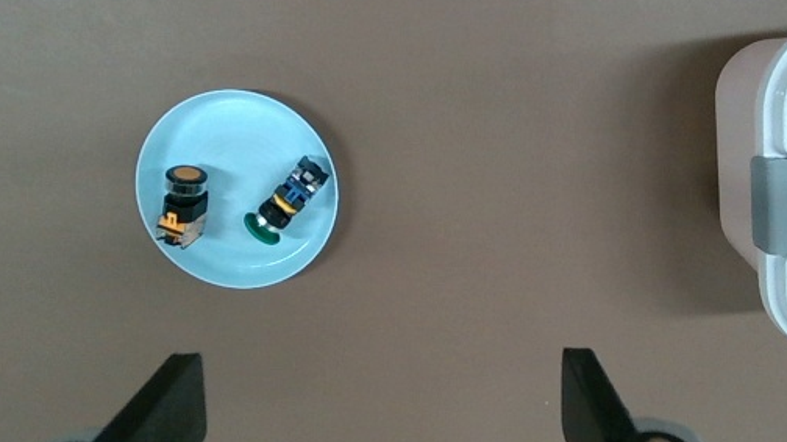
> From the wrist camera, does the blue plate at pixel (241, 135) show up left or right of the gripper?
In this image, the blue plate at pixel (241, 135) sits on the gripper's left.
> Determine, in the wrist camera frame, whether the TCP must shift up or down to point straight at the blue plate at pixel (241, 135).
To face the blue plate at pixel (241, 135) head-on, the arm should shift in its camera frame up.
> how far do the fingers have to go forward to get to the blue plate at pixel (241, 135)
In the gripper's forward direction, the gap from the tips to the blue plate at pixel (241, 135) measures 15.3in.
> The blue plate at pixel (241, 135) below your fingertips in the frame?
No.
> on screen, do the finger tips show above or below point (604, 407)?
In the image, the finger tips are above point (604, 407).
